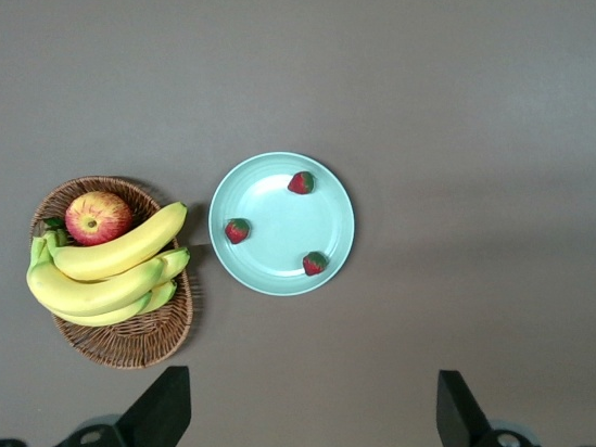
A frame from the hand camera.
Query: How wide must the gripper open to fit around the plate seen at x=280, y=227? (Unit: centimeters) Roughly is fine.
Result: 20 cm
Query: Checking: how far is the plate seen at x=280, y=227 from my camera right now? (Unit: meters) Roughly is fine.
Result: 0.59 m
